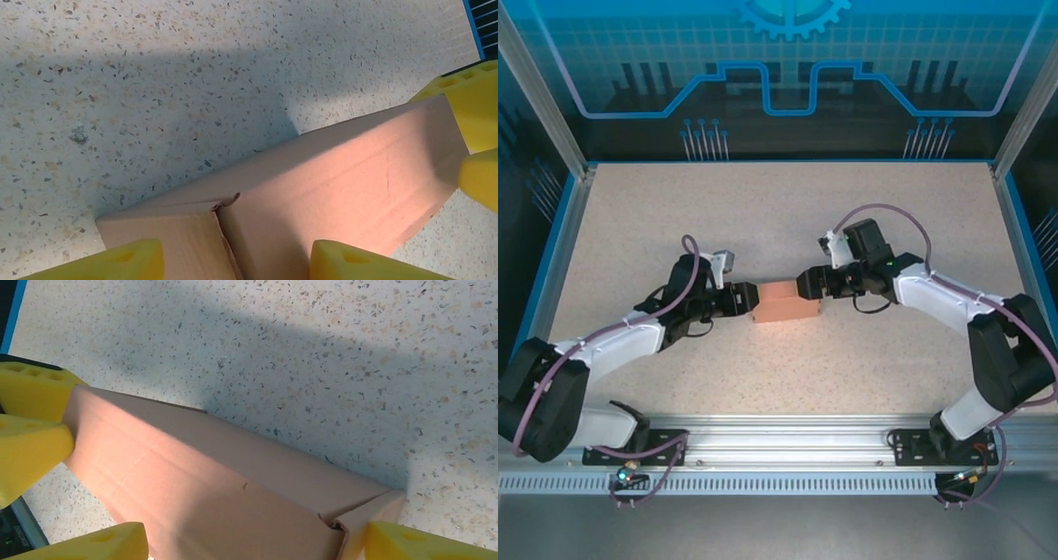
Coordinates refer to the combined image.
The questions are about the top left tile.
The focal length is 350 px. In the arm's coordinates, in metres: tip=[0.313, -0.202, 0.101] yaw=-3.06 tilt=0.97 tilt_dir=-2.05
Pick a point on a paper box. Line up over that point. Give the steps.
Paper box: at (347, 175)
Where the gripper would land: (236, 257)
Error right in the image ~ 0.036 m
Error up in the image ~ 0.025 m
Image right, in the arm's axes = (cos(yaw), sin(yaw)) = (cos(-3.06), sin(-3.06)) = (-0.997, -0.082)
Image up, in the arm's axes = (-sin(yaw), cos(yaw)) = (0.082, -0.997)
Move = error right * image right + error up * image up = 0.036 * (-0.997, -0.082) + 0.025 * (0.082, -0.997) = (-0.034, -0.028) m
Goal = tip + move = (0.313, -0.202) + (-0.034, -0.028) = (0.279, -0.230) m
Length of the move = sqrt((-0.034)**2 + (-0.028)**2) = 0.044 m
Lined up before moving (within 0.02 m)? 0.044 >= 0.02, so no
